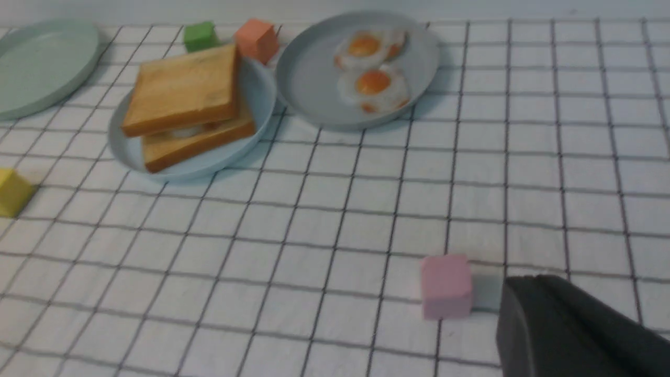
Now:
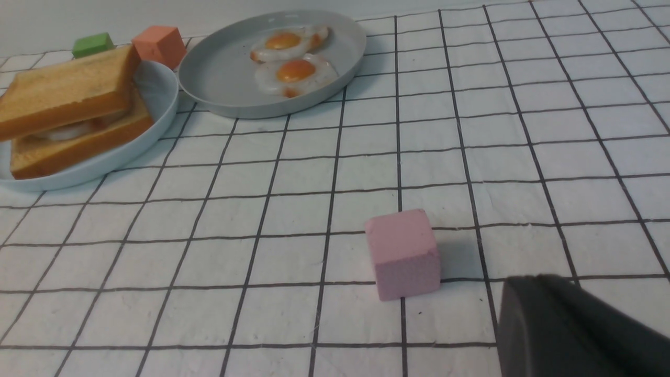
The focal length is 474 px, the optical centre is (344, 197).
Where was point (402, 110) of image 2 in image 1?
[460, 138]
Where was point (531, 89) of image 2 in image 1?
[575, 130]
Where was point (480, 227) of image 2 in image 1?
[508, 266]
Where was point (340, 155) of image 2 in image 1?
[404, 178]
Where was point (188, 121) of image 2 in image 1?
[280, 124]
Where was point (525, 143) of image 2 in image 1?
[558, 189]
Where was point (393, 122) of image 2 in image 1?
[451, 150]
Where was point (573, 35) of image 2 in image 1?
[626, 71]
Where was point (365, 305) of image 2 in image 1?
[412, 320]
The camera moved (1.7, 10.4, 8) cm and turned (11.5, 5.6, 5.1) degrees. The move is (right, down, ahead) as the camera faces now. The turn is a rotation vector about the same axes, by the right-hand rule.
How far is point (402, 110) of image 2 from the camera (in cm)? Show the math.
Match in image 1: (460, 138)
Lens distortion: small
With the camera's turn undone = (460, 138) rotated by (-11.5, -5.6, -5.1) degrees = (410, 226)
Shift in y = 226 - 110 = 116 px
Pixels from centre = 226 - 197 = 29 px
Depth = (focal length * move down - pixels from centre * move ahead) / shift = (474 * 10.4 - 29 * 8) / 116 = (4929.6 - 232) / 116 = 4697.6 / 116 = 40.5 cm
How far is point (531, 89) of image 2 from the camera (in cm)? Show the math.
Match in image 1: (575, 130)
Lens distortion: small
With the camera's turn undone = (575, 130) rotated by (-11.5, -5.6, -5.1) degrees = (515, 209)
Shift in y = 209 - 89 = 120 px
Pixels from centre = 209 - 197 = 12 px
Depth = (focal length * move down - pixels from centre * move ahead) / shift = (474 * 10.4 - 12 * 8) / 120 = (4929.6 - 96) / 120 = 4833.6 / 120 = 40.3 cm
